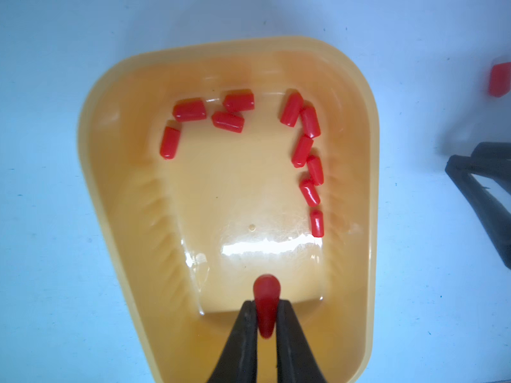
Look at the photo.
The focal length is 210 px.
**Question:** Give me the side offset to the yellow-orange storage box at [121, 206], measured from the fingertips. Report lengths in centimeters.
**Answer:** 9.3 to the left

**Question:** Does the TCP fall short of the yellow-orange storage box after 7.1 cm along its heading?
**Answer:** No

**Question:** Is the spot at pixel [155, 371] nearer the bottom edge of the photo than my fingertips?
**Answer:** Yes

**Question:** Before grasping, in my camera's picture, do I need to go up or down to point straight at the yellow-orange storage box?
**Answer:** up

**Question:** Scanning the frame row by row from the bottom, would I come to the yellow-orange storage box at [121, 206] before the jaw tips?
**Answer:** No

